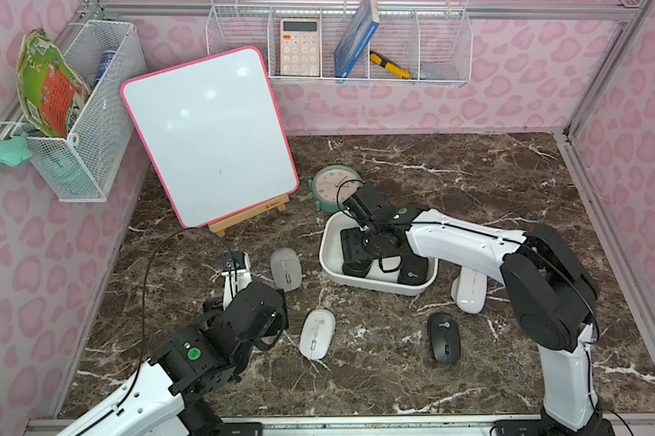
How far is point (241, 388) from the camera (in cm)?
81.2
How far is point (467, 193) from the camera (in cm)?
109.8
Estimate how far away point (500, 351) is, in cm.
85.0
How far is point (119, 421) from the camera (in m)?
0.481
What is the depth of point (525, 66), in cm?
111.5
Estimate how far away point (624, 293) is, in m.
0.938
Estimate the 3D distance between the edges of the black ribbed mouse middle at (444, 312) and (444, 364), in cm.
9.8
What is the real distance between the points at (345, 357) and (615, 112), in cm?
88.7
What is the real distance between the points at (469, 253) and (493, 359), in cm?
38.1
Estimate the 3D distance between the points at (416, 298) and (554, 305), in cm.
43.3
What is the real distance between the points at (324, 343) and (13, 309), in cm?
55.2
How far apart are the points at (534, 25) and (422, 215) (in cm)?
62.6
